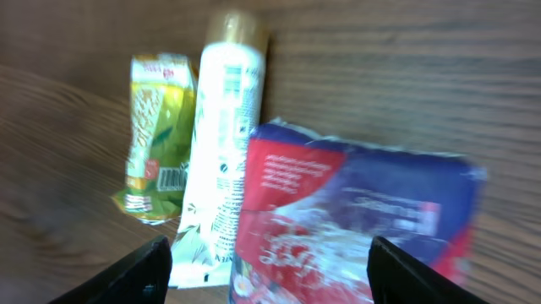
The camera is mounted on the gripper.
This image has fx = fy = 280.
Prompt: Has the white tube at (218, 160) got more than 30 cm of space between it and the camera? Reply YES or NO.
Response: NO

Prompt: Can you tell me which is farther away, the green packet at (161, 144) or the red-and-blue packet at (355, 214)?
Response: The green packet lies farther out.

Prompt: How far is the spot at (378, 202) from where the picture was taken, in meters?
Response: Looks like 0.144 m.

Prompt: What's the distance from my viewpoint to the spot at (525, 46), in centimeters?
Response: 17.5 cm, roughly.

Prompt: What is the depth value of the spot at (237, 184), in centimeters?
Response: The camera is 18.9 cm from the spot at (237, 184).

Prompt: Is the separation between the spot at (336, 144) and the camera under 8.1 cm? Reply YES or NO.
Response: NO

